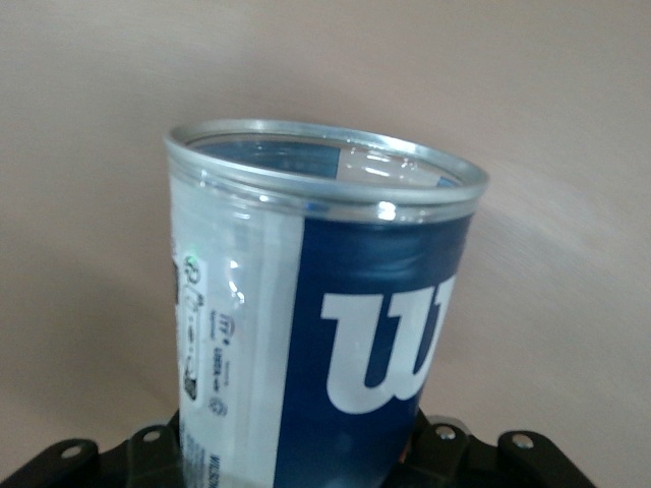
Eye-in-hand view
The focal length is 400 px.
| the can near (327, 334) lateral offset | right: 0.4 in |
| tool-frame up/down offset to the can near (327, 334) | up: 1.9 in |
